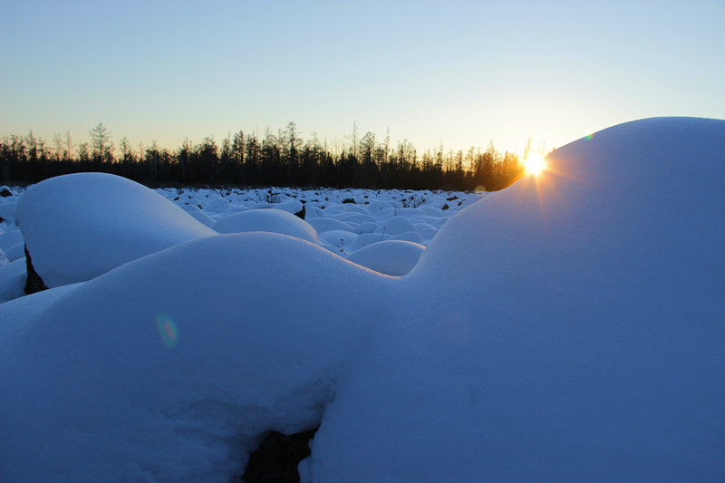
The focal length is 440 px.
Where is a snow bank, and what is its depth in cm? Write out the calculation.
Pixel: (97, 226)
Edge pixels: (21, 229), (213, 231)
Size in the image = √((213 - 21)² + (231 - 229)²) = 192 px
True size ≈ 93.1 cm
Distance = focal length × true size / size in the image = 440 × 93.1 / 192 = 213.4 cm
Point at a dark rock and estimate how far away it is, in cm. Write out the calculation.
Pixel: (278, 458)
Edge pixels: (238, 480), (316, 430)
Size in the image = √((316 - 238)² + (480 - 430)²) = 93 px
True size ≈ 24.8 cm
Distance = focal length × true size / size in the image = 440 × 24.8 / 93 = 117.3 cm
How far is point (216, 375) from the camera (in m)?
1.131
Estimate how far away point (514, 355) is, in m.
1.081
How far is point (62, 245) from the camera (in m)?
2.013
